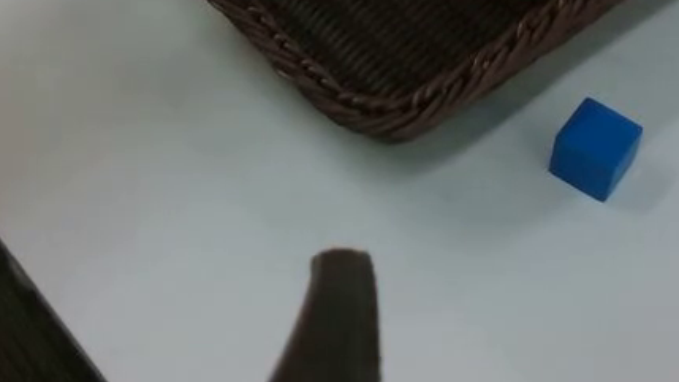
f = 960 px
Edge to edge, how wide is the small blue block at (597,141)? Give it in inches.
about 1.4 inches
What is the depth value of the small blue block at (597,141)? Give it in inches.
about 17.2 inches
